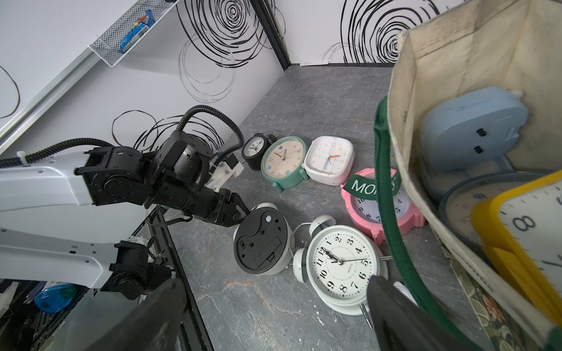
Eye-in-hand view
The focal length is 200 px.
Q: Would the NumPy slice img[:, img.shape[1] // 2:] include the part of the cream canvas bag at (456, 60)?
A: yes
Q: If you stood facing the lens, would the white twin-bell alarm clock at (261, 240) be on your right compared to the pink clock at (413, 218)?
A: yes
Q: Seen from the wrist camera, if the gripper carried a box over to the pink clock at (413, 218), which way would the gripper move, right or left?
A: right
